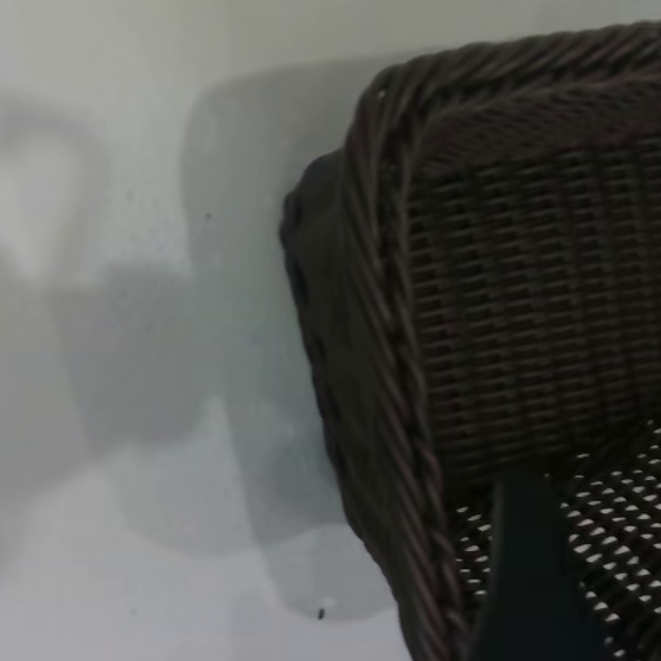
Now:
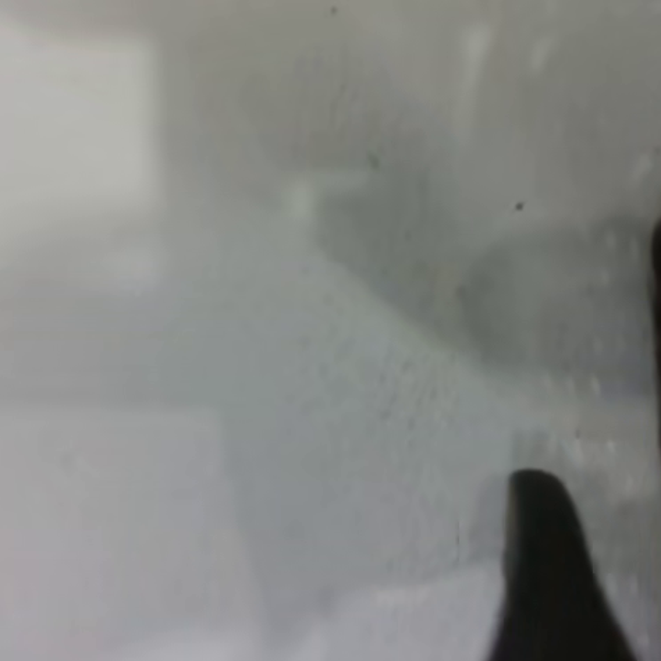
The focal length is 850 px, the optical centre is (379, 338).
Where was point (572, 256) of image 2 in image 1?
[244, 247]
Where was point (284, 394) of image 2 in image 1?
[87, 325]
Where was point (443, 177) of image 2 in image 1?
[168, 204]
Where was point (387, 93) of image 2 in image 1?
[134, 161]
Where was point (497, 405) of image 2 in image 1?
[211, 331]
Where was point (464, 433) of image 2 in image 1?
[194, 347]
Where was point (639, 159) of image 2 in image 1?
[272, 197]
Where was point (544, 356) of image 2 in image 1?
[235, 303]
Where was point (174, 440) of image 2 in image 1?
[23, 352]
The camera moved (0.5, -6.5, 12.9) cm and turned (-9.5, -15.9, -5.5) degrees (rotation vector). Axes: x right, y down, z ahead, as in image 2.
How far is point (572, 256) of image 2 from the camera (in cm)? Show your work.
Same point in image 1: (244, 247)
Lens distortion: small
With the camera's turn undone = (244, 247) rotated by (9.5, 15.9, 5.5) degrees = (498, 99)
Parallax in y = 99 − 256 = -157 px
Pixels from centre = 99 − 338 = -239 px
Depth = (focal length × move down − pixels from centre × move ahead) ÷ parallax = (850 × (-6.5) − (-239) × 12.9) ÷ (-157) = (-5525 − (-3083.1)) ÷ (-157) = -2441.9 ÷ (-157) = 15.6 cm
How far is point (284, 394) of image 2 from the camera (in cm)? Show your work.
Same point in image 1: (87, 325)
Lens distortion: small
With the camera's turn undone = (87, 325) rotated by (9.5, 15.9, 5.5) degrees = (340, 170)
Parallax in y = 170 − 394 = -224 px
Pixels from centre = 170 − 338 = -168 px
Depth = (focal length × move down − pixels from centre × move ahead) ÷ parallax = (850 × (-6.5) − (-168) × 12.9) ÷ (-224) = (-5525 − (-2167.2)) ÷ (-224) = -3357.8 ÷ (-224) = 15.0 cm
